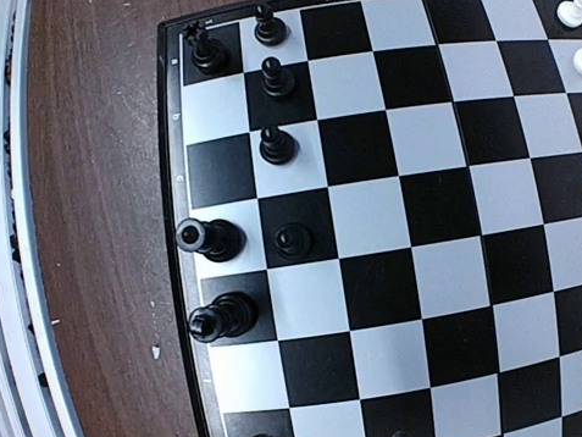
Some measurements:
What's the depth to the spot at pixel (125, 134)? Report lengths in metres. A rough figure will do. 0.22 metres.
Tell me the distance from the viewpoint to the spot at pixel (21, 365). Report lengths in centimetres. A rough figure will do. 21 centimetres.
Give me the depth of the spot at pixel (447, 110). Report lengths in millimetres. 177 millimetres.
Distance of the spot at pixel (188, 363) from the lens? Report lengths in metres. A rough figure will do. 0.18 metres.
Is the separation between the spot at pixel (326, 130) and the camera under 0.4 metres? Yes.
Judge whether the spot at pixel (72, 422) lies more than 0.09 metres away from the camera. Yes.
